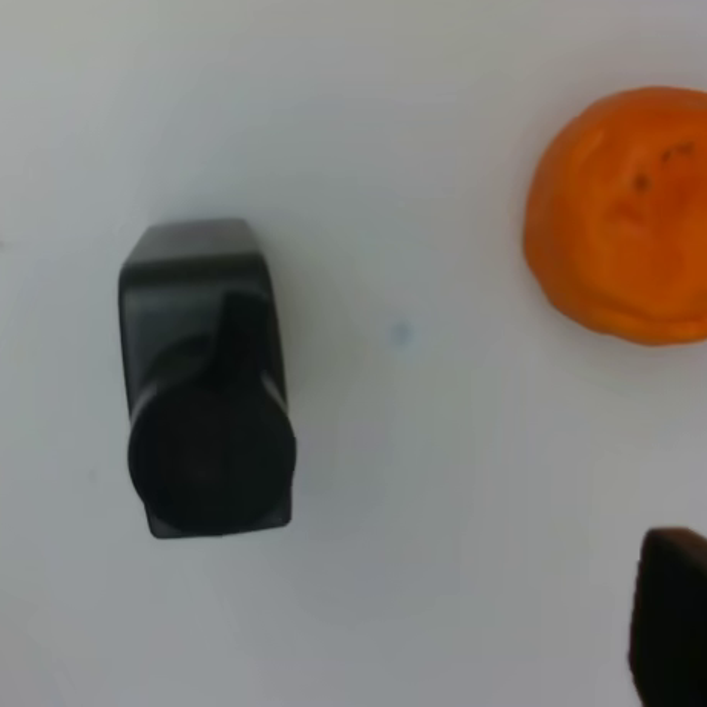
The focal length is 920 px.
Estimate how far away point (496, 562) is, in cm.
32.5
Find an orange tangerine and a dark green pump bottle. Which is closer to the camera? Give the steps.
Orange tangerine: at (634, 215), depth: about 24.9 cm
Dark green pump bottle: at (209, 387), depth: about 17.4 cm
Compare the depths: 17.4 < 24.9
Answer: dark green pump bottle
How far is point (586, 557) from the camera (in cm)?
32.7
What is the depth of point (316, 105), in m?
0.287
